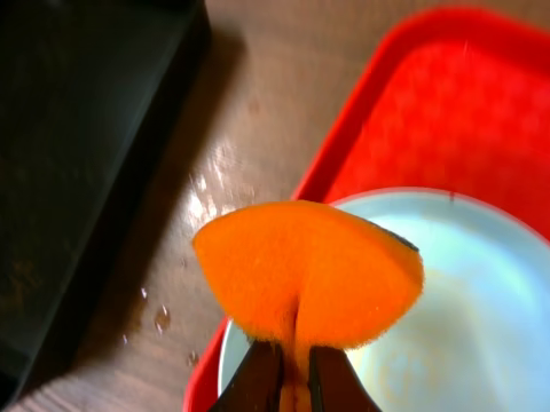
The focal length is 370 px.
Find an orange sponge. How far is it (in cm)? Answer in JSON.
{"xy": [314, 276], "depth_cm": 8.6}
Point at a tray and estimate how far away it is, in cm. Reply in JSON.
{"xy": [497, 115], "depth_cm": 21.6}
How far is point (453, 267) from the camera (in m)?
0.20
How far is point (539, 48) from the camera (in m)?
0.21
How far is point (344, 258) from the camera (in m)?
0.09
